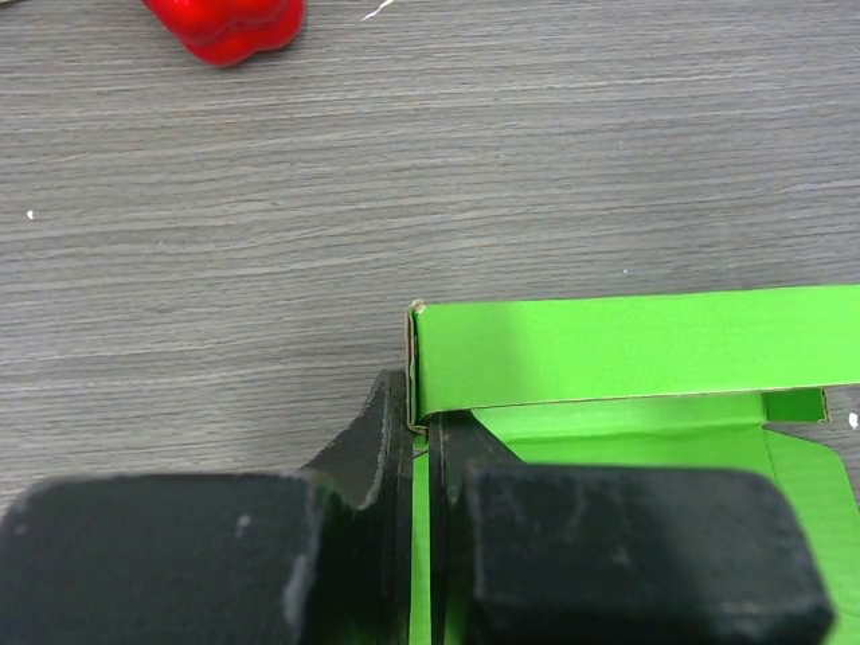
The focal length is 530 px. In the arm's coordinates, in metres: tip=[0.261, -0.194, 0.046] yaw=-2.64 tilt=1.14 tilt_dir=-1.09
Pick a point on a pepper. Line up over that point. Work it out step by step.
Pepper: pixel (226, 26)
Where the gripper would land: (419, 390)
Offset right in the image ≈ -0.067 m
Offset up in the image ≈ 0.123 m
Image right, in the arm's axes = (cos(yaw), sin(yaw)) = (cos(-2.64), sin(-2.64)) = (-0.877, -0.481)
Image up, in the arm's axes = (-sin(yaw), cos(yaw)) = (0.481, -0.877)
Move = offset right * image right + offset up * image up = -0.067 * (-0.877, -0.481) + 0.123 * (0.481, -0.877) = (0.118, -0.076) m
Goal = tip + move = (0.261, -0.194) + (0.118, -0.076) = (0.379, -0.270) m
Length of the move = sqrt(0.118^2 + (-0.076)^2) = 0.140 m
Lined up before moving (within 0.02 m)? 0.140 >= 0.02, so no
